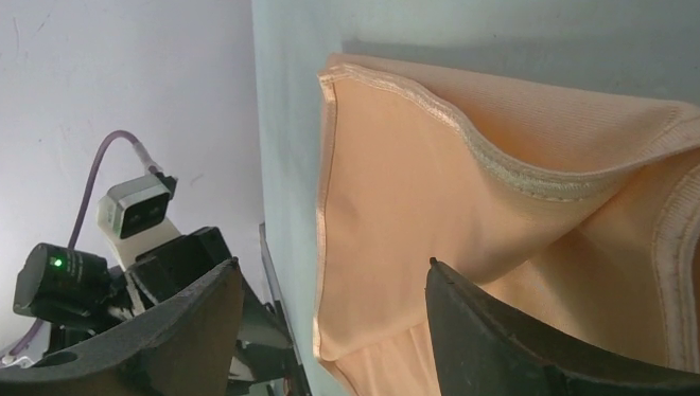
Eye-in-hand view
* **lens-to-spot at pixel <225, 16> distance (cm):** 72.4
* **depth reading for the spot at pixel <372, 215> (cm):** 25.2
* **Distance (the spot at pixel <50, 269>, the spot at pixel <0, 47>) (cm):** 48.0
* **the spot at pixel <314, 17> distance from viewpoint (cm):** 34.5
